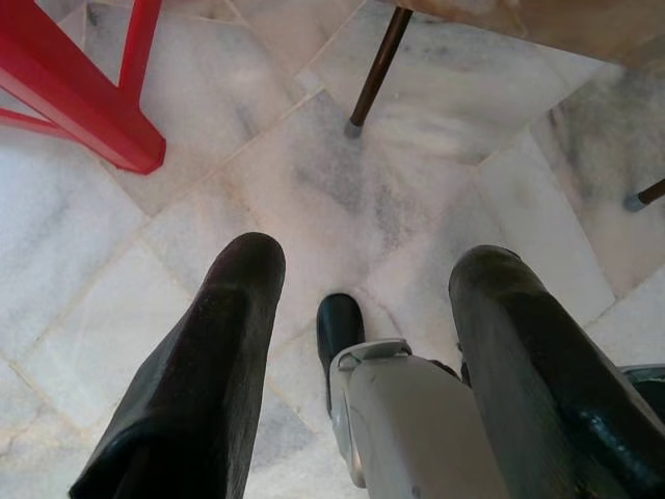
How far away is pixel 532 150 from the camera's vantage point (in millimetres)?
679

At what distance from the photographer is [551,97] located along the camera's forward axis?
2.247ft

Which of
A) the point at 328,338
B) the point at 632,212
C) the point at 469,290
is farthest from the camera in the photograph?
the point at 632,212

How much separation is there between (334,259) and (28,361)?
477mm

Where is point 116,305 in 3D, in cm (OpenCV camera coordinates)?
(-32.4, 8.4, 63.2)

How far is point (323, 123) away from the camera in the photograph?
65.7 cm

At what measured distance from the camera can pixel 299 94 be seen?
65.7 centimetres

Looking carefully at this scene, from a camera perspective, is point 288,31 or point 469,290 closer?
point 469,290

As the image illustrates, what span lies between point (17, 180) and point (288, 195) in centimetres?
40.6

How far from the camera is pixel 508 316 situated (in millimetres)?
74

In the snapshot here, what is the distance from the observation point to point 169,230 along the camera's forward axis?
0.639 m

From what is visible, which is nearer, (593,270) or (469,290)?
(469,290)

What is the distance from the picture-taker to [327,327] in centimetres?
61.4

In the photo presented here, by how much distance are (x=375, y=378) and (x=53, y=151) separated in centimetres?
63.4

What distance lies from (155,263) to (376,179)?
36.0 centimetres

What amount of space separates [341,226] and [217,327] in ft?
1.938

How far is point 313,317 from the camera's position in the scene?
646mm

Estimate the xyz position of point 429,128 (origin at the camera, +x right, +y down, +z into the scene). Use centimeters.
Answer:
(15.3, -19.1, 66.8)

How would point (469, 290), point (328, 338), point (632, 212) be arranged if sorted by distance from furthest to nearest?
point (632, 212), point (328, 338), point (469, 290)

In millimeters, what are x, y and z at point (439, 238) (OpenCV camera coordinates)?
(166, -16, 662)

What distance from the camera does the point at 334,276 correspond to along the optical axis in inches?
25.61

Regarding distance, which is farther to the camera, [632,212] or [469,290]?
[632,212]

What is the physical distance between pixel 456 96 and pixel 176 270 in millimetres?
517
